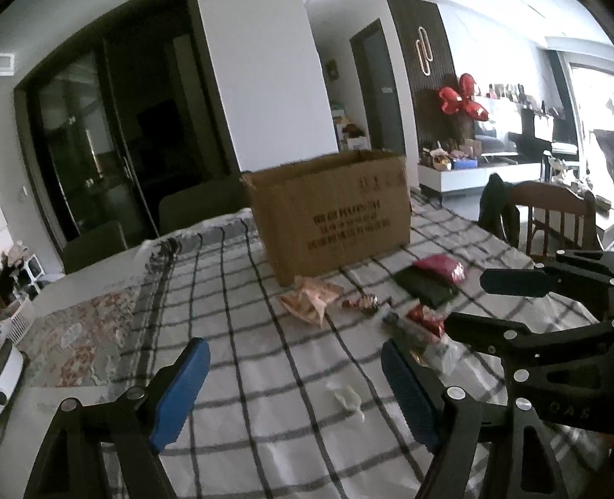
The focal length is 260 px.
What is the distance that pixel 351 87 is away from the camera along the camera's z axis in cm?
327.7

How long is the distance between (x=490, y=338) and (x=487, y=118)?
279.7 centimetres

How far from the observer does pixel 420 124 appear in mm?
2224

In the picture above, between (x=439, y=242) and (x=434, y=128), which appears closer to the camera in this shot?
(x=439, y=242)

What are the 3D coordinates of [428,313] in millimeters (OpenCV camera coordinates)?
(132, 66, 255)

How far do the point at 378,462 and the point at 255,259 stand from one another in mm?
390

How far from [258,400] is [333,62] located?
178.09 inches

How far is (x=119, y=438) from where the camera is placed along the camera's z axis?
1.77 inches

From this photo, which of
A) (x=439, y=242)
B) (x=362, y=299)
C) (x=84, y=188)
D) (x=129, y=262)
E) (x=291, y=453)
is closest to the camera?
(x=291, y=453)

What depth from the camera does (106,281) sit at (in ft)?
1.818

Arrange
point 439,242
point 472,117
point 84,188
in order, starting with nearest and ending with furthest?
point 439,242 → point 84,188 → point 472,117

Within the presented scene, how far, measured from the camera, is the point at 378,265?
15.03 inches

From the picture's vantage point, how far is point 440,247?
392 mm

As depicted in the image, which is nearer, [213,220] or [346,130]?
[213,220]

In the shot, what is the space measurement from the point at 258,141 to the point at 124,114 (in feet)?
3.064

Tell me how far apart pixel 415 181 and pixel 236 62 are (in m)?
2.140

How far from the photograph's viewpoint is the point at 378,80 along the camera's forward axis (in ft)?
8.772

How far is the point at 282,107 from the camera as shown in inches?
51.70

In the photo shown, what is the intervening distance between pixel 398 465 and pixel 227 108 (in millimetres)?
1544

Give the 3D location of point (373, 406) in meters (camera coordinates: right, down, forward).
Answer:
(0.059, 0.135, 0.192)

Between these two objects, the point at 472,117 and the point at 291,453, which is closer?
the point at 291,453

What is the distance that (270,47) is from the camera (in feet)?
3.729

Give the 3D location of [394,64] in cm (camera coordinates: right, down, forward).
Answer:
(91.5, -192.3, 208.1)
